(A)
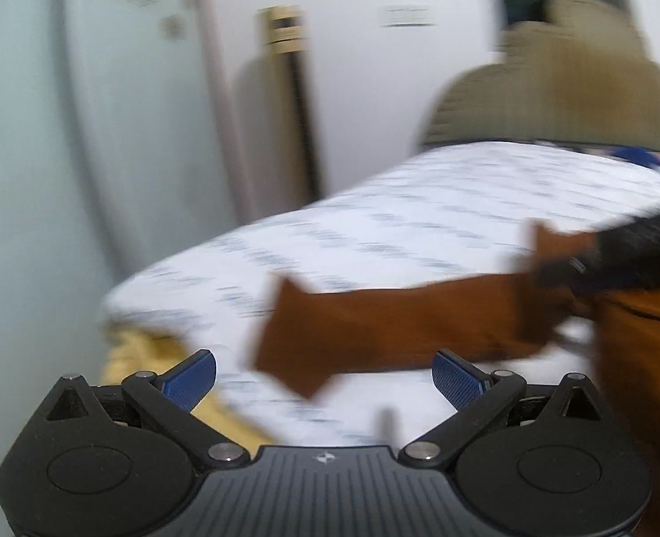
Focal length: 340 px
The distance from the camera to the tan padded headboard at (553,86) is 1023 millimetres.
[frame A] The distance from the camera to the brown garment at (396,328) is 232 millimetres.
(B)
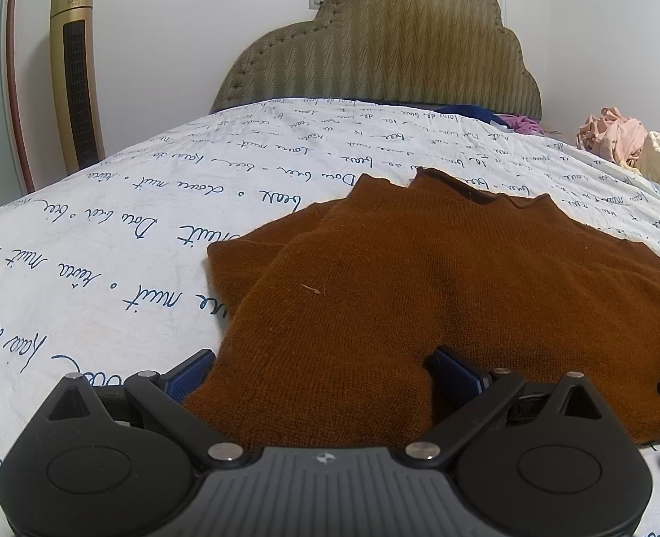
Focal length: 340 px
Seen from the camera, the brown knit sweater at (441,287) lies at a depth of 168 millimetres.
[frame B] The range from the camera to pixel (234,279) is 167 millimetres.
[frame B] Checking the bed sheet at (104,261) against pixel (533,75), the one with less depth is the bed sheet at (104,261).
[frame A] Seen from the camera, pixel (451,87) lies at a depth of 1082 millimetres.
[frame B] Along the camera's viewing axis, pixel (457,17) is 1197 millimetres out.
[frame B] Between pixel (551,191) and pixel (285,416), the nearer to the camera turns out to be pixel (285,416).
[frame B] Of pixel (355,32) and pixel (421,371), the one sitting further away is pixel (355,32).
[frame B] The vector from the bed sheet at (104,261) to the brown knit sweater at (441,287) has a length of 207 millimetres.
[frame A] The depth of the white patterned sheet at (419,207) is 408 millimetres.
